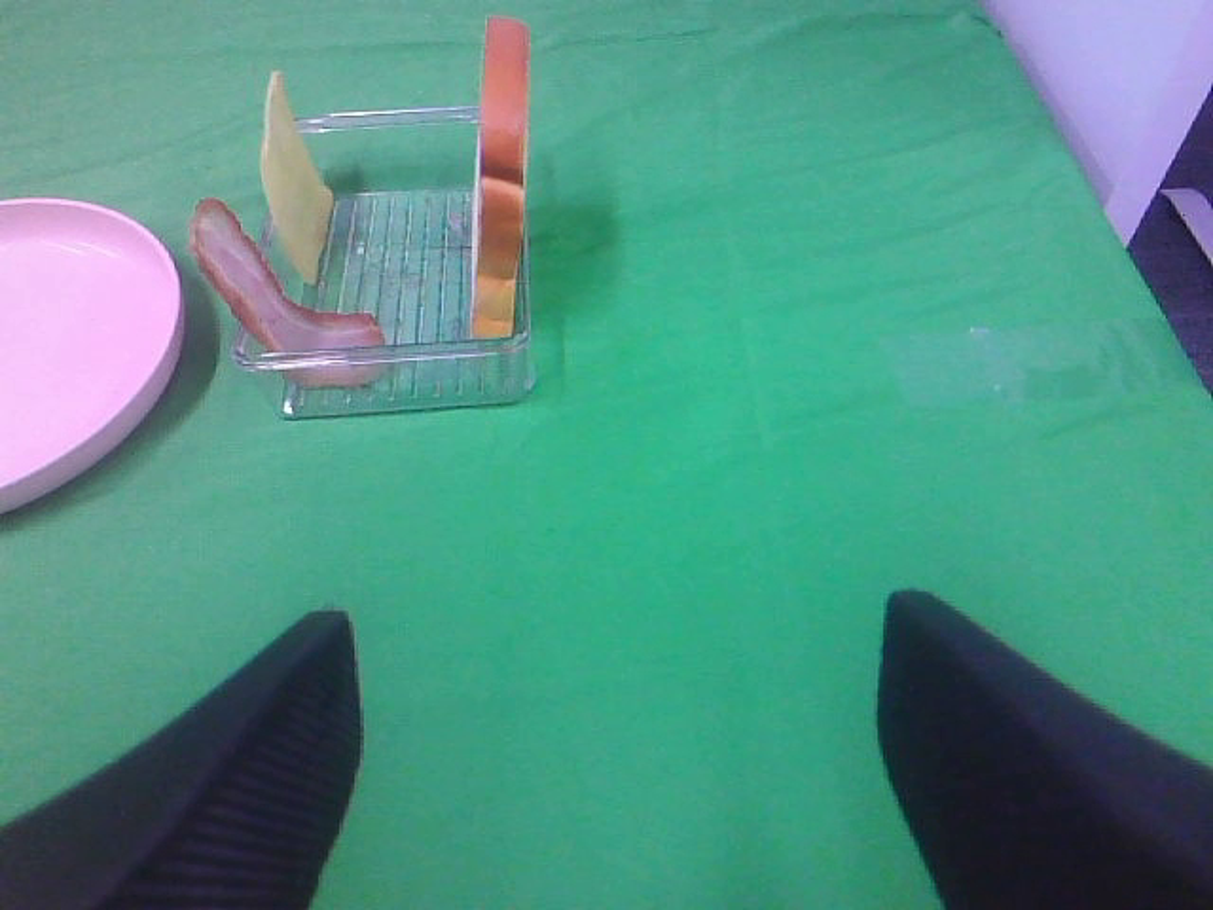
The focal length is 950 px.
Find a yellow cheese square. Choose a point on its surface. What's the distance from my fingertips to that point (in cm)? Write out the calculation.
Where the fingertips would meet: at (608, 668), depth ~ 12.0 cm
Yellow cheese square: at (296, 171), depth ~ 51.5 cm
Ahead = object depth - fingertip depth = 51.5 - 12.0 = 39.5 cm
Right of the fingertips ~ -16.8 cm
Down from the fingertips ~ -16.6 cm
Distance = sqrt(ahead**2 + right**2 + down**2) = sqrt(39.5**2 + (-16.8)**2 + (-16.6)**2) = 46.0 cm
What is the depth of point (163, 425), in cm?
45.4
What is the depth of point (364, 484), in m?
0.431
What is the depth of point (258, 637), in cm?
38.5
